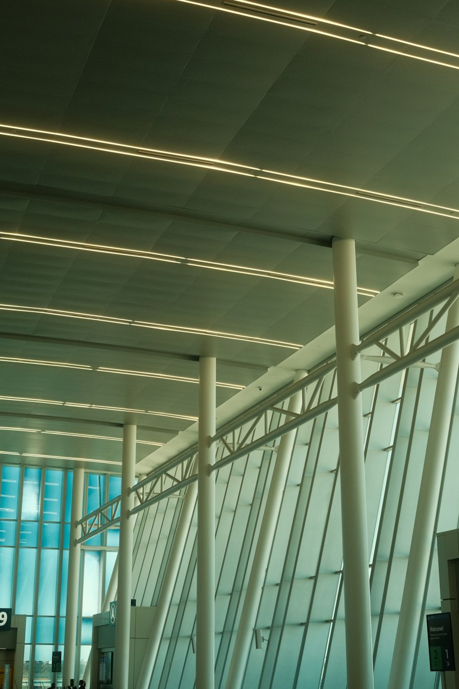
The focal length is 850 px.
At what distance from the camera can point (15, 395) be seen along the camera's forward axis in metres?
29.6

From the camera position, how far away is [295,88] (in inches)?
488

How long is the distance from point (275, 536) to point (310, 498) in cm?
234

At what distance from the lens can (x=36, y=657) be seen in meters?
40.9

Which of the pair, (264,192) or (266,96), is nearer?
(266,96)

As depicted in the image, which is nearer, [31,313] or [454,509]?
[454,509]

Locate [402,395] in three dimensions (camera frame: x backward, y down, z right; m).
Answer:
(-20.61, 1.23, 4.20)

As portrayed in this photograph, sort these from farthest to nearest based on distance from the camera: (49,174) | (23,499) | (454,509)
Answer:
(23,499)
(454,509)
(49,174)

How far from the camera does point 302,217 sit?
16.3 m

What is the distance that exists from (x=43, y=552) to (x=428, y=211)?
106 feet

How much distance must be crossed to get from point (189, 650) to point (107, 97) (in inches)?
932

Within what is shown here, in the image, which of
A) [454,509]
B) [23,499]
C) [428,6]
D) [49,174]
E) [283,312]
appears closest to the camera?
[428,6]

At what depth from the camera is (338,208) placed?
1592 centimetres

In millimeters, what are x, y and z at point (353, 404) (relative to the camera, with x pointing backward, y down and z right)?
(-16425, 1153, 2388)

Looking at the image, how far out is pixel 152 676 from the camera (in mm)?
32720

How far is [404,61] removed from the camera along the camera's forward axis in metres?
11.8

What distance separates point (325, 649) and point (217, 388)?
949 cm

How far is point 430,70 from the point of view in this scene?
12.0 m

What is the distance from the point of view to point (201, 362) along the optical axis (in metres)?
24.6

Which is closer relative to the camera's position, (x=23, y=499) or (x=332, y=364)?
(x=332, y=364)

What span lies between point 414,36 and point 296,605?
16.0 m

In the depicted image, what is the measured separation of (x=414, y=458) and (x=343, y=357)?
405 centimetres

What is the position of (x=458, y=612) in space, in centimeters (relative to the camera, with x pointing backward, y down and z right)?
(-1363, 428, 366)
